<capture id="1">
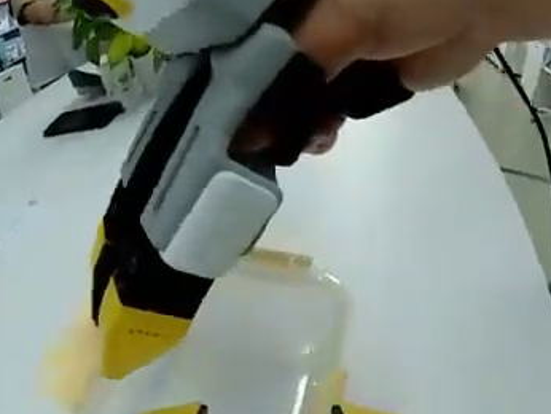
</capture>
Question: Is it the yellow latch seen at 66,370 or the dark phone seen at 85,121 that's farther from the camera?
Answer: the dark phone

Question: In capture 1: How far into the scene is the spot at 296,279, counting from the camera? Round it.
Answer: 25 cm

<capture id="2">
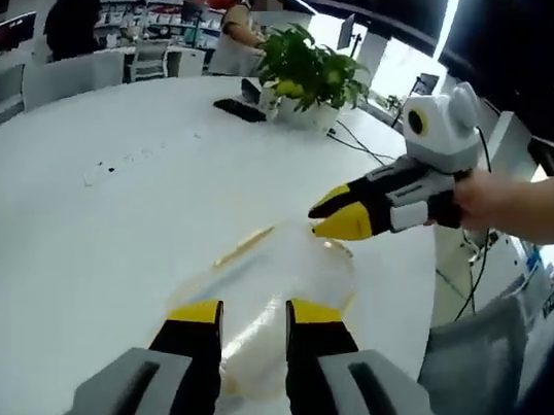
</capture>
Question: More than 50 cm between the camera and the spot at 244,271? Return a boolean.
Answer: false

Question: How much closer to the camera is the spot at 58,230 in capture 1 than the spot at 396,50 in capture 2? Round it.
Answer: 264 cm

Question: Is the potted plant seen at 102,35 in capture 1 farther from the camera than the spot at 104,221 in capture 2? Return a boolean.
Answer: true

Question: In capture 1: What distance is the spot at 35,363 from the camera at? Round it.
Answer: 20 cm

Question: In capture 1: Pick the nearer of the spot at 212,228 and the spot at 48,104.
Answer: the spot at 212,228

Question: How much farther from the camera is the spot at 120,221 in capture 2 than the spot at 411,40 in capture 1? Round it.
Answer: 14 cm

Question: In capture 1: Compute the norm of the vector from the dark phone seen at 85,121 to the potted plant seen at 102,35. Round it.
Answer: 16 cm

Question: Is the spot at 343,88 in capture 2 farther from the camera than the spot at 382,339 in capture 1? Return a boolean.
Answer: true

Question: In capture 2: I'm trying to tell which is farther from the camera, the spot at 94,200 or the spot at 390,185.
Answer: the spot at 94,200

